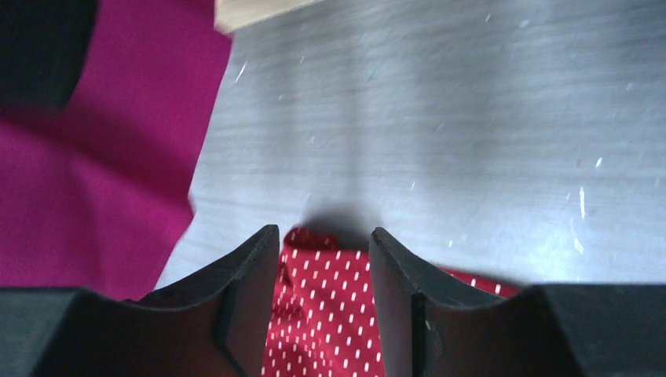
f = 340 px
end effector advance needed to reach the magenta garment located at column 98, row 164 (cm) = 2.0
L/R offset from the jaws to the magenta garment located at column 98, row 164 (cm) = 9.5 to the left
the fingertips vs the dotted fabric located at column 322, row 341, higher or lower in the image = higher
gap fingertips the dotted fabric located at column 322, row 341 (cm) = 18.1
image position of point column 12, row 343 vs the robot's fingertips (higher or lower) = lower
